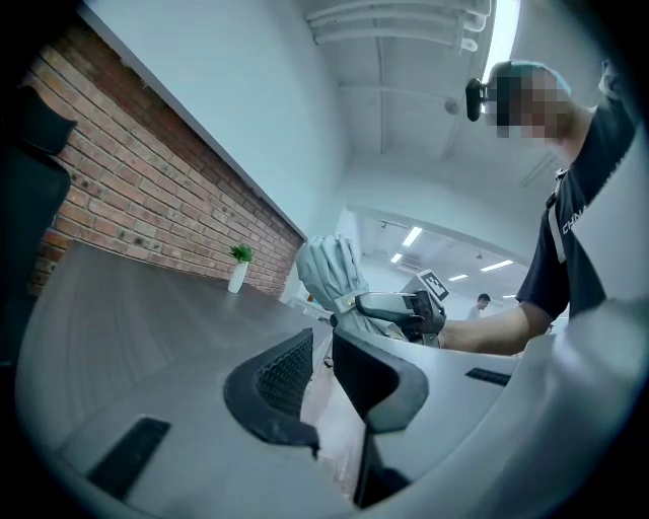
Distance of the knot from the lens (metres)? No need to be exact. not in the image
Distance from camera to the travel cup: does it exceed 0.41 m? no travel cup visible
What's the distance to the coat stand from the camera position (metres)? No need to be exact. not in frame
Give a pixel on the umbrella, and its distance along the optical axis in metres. 330,273, 0.2 m
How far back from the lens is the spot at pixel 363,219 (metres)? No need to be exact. 3.9 m
